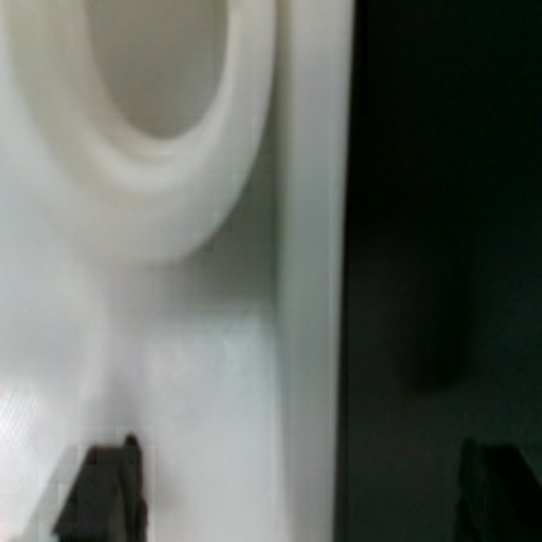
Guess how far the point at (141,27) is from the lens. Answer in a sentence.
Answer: That's 0.071 meters.
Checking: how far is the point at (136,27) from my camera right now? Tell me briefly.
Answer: Around 0.071 meters.
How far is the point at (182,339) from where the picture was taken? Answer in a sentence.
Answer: I'd say 0.085 meters.
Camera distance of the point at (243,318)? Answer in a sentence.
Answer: That's 0.086 meters.
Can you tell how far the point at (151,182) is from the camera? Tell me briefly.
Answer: Depth: 0.068 meters.
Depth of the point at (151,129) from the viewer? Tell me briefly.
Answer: About 0.074 meters.
